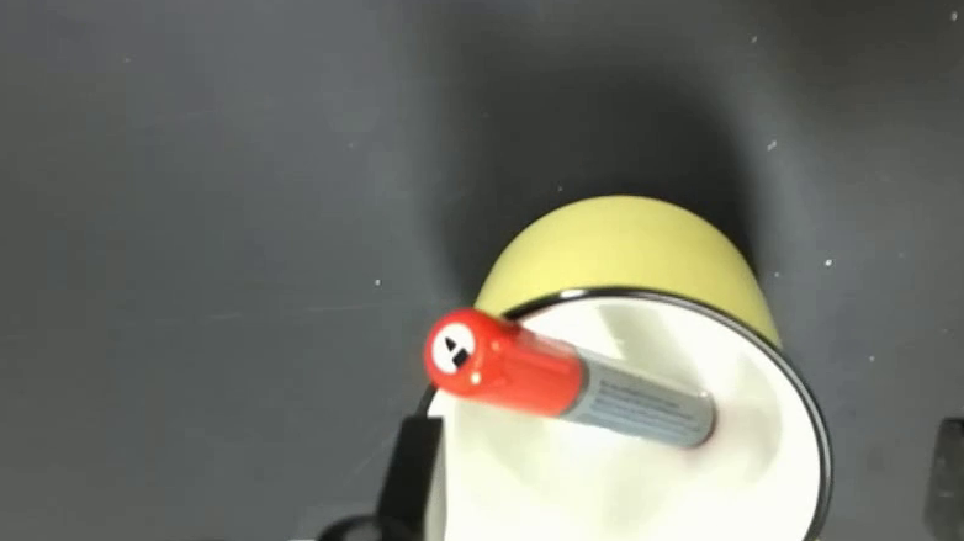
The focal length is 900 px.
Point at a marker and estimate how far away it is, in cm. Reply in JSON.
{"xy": [512, 367], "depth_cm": 17.5}
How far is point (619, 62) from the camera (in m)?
0.248
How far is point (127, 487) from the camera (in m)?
0.334
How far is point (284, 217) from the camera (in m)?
0.280
